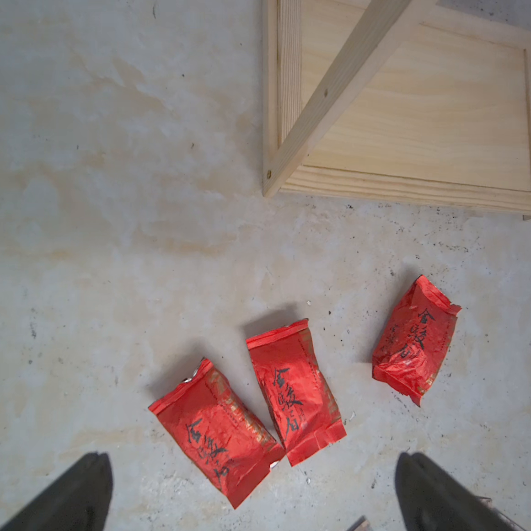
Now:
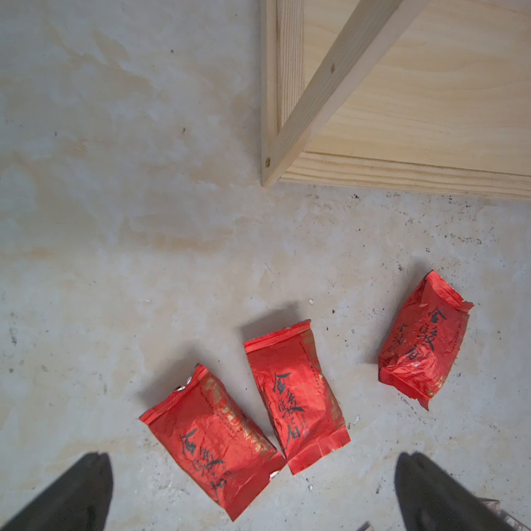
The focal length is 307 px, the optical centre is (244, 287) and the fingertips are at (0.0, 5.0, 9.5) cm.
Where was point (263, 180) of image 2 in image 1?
[265, 191]
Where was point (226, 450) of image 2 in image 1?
[229, 439]
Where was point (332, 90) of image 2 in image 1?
[326, 109]
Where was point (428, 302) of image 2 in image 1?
[418, 304]
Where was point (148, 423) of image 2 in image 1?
[156, 413]
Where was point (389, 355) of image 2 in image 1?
[382, 354]
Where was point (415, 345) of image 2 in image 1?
[406, 344]
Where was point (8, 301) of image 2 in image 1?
[29, 298]
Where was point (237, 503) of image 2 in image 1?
[239, 492]
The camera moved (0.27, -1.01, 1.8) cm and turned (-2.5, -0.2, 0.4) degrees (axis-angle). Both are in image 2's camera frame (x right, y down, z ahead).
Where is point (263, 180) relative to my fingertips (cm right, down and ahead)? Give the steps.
Match in image 1: (265, 191)
Lens distortion: small
With the camera's turn undone = (265, 191) rotated by (2.5, 0.2, -0.4) degrees = (266, 176)
Parallax in y = 176 − 180 = -4 px, too small to triangulate
Depth by eye ≈ 23.8 cm
Right of the camera ≈ 1.5 cm
Down from the camera ≈ -7.8 cm
From the fingertips = (right, down, depth) − fingertips = (1.5, -7.8, 23.8) − (0.0, 5.0, 9.5) = (1.5, -12.8, 14.3) cm
Would the fingertips close on that exact spot? no
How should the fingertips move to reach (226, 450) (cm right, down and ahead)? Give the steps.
Match in image 1: (229, 439)
Lens distortion: small
With the camera's turn undone = (229, 439) rotated by (2.5, 0.2, -0.4) degrees = (231, 423)
Parallax in y = 423 − 450 = -27 px
Pixels from centre = 423 − 287 = 136 px
Depth = (focal length × move down − pixels from centre × move ahead) ÷ parallax = (307 × (-1.01) − 136 × 1.8) ÷ (-27) = (-310.07 − 244.8) ÷ (-27) = -554.87 ÷ (-27) = 20.6 cm
Right of the camera ≈ -1.3 cm
Down from the camera ≈ 10.2 cm
From the fingertips = (right, down, depth) − fingertips = (-1.3, 10.2, 20.6) − (0.0, 5.0, 9.5) = (-1.3, 5.2, 11.1) cm
Would the fingertips close on that exact spot? no
